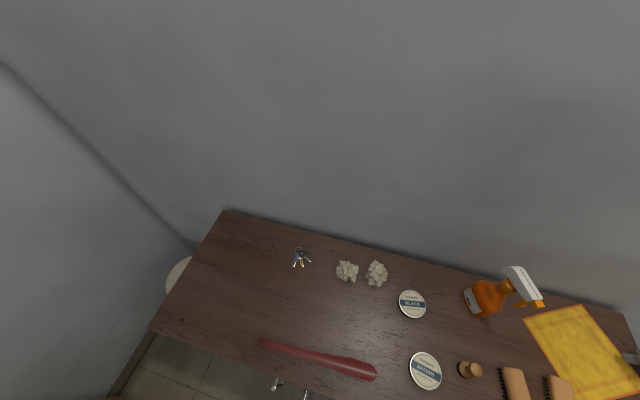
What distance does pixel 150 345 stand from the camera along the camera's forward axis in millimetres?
1328

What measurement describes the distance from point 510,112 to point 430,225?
13.38 inches

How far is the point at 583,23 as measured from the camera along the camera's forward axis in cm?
26.3

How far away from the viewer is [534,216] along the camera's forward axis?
502 millimetres

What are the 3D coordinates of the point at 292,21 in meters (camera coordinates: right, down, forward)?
(-0.041, -0.264, 0.344)

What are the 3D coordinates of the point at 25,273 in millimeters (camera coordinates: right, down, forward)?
(-946, 236, 747)

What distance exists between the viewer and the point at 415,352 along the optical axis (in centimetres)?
61.6

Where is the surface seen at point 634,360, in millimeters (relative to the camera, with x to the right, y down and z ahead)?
(759, 387, 561)

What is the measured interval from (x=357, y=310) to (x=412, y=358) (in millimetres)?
173

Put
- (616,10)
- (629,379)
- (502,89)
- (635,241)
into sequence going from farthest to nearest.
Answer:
1. (629,379)
2. (635,241)
3. (502,89)
4. (616,10)

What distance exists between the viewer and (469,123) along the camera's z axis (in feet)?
1.269

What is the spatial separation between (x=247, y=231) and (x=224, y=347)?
35.3 centimetres

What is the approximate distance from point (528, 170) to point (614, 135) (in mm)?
106

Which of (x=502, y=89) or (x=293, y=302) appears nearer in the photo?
(x=502, y=89)

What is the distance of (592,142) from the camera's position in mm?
356

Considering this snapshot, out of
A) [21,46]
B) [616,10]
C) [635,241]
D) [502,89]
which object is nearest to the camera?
[616,10]

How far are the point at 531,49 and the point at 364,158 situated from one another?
0.292 metres

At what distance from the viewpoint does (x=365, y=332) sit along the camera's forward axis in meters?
0.645

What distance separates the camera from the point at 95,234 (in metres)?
0.923

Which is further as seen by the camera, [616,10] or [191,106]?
[191,106]

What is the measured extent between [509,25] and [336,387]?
2.491 feet

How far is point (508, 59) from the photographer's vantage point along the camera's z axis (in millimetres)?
307

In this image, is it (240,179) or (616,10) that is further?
(240,179)
